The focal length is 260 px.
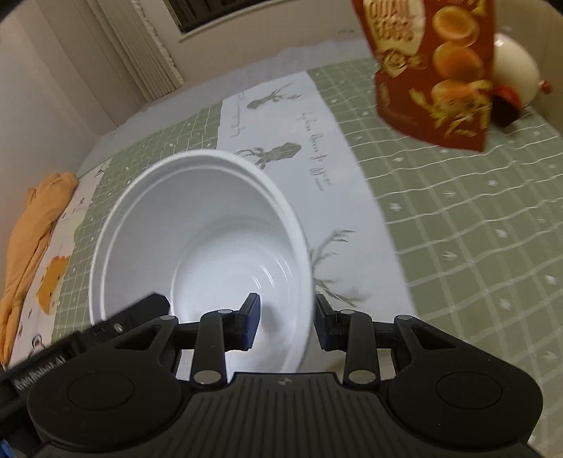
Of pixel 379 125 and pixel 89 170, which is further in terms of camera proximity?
pixel 89 170

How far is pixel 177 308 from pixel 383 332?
5.24 inches

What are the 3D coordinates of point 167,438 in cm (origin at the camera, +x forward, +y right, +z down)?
(3.5, -2.2, 3.8)

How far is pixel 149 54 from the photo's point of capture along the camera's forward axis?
1.466 metres

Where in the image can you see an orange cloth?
(31, 218)

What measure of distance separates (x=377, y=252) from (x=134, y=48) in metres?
2.233

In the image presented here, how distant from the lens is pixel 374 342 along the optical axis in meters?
0.072

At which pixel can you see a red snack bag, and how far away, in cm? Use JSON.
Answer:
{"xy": [432, 71], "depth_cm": 33.1}

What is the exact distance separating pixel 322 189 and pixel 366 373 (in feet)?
1.308

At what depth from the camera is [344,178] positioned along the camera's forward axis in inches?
17.19

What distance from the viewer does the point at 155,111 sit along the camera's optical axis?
106.0cm

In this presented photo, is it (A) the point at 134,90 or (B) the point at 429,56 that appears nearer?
(B) the point at 429,56

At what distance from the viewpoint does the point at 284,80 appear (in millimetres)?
747

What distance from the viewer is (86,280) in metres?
0.512

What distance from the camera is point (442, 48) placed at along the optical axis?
289 mm

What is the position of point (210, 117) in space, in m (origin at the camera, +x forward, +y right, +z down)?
(0.756, -0.237, -0.381)

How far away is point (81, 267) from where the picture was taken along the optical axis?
55.0 centimetres

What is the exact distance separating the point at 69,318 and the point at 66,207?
0.654 meters

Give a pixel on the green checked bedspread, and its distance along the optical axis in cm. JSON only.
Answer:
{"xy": [457, 218], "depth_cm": 32.7}

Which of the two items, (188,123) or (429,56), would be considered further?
(188,123)
